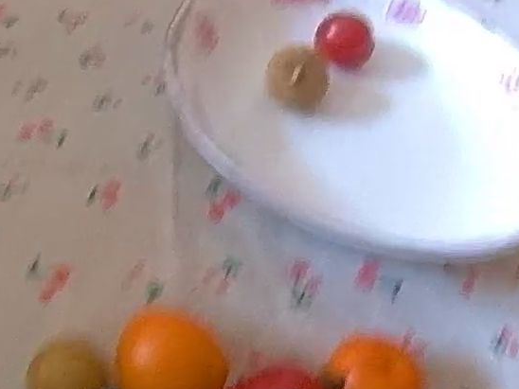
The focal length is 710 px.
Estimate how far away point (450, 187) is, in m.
0.297
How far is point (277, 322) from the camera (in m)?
0.253
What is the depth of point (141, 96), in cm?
31.1
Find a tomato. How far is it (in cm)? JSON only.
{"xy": [342, 34], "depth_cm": 31.9}
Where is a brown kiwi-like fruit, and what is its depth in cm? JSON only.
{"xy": [295, 73], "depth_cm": 29.5}
